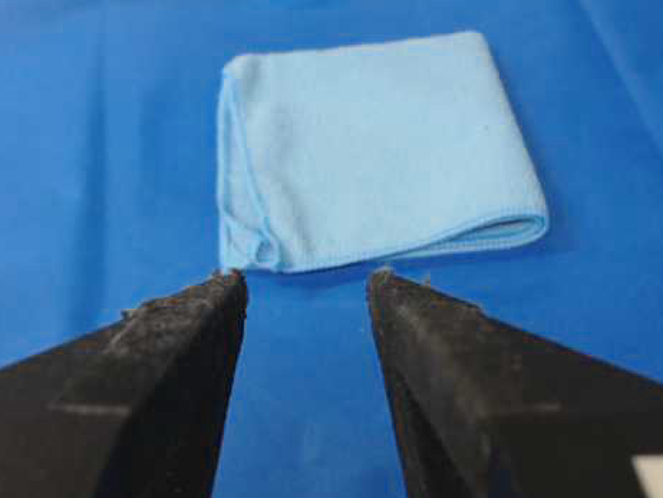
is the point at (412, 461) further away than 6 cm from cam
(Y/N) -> Y.
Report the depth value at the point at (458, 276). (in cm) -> About 42.1 cm.
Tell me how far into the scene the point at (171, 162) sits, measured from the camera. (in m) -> It's 0.480 m away.
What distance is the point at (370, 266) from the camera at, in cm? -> Looks like 42.7 cm.
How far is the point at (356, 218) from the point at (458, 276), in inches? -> Looks like 2.1 in.
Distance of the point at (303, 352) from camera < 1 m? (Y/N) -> Y.
